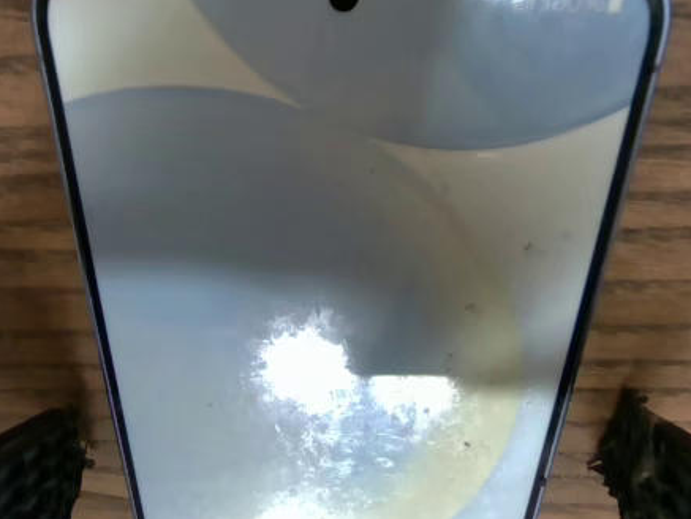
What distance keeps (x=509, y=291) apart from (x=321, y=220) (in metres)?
0.03

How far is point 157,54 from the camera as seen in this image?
0.218 ft

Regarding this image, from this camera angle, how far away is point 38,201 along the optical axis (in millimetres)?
78

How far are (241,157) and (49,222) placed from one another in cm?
3.4

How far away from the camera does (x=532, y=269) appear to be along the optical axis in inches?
3.18

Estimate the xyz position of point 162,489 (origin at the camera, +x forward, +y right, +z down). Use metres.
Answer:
(0.100, -0.036, 0.046)

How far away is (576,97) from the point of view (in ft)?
0.23

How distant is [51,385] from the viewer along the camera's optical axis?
0.305 feet

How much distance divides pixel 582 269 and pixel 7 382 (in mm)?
103

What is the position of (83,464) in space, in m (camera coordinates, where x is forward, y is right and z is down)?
(0.090, -0.047, 0.037)

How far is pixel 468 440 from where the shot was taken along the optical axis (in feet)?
0.31

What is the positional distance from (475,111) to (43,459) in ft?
0.28

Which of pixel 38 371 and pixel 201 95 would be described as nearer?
pixel 201 95

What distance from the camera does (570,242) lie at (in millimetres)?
79

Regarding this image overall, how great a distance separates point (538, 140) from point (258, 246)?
4.3 centimetres

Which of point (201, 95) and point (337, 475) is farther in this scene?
point (337, 475)

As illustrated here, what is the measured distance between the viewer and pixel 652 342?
0.293 feet

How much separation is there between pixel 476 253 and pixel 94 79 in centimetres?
6.0

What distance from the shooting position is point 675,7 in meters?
0.07

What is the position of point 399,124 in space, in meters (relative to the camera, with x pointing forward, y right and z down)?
(0.070, 0.007, -0.018)

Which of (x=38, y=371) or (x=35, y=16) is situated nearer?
(x=35, y=16)
